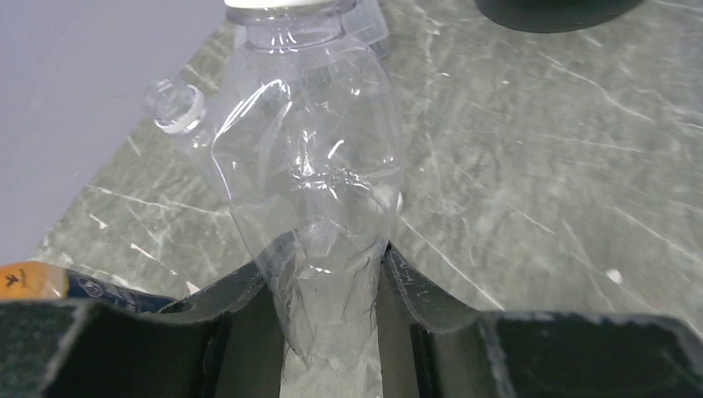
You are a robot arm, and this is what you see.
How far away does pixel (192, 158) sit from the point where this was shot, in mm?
473
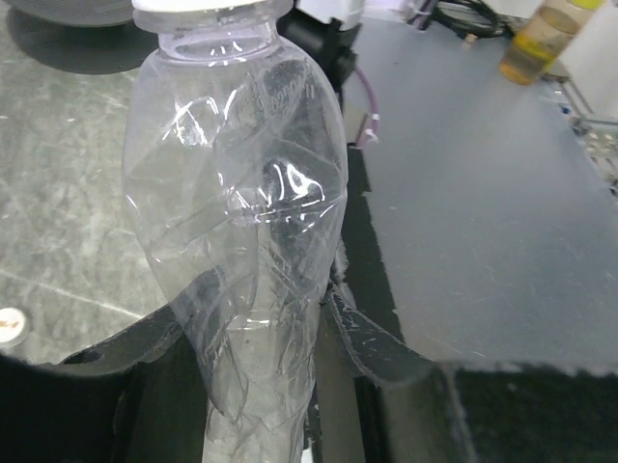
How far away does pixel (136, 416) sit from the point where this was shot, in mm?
61
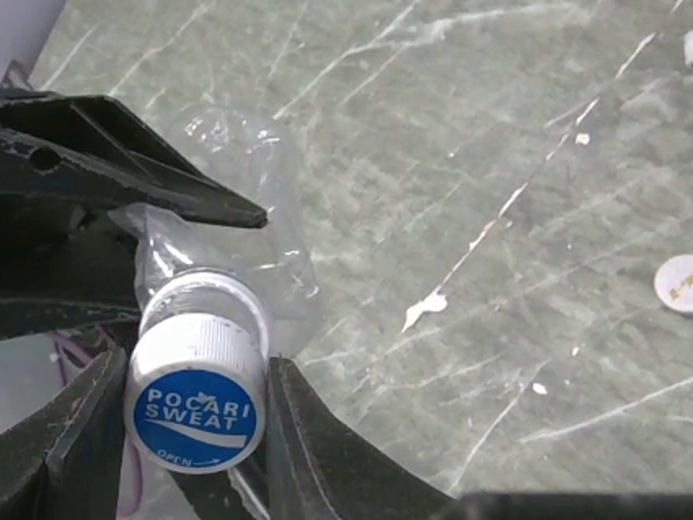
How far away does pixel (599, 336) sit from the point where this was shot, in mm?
410
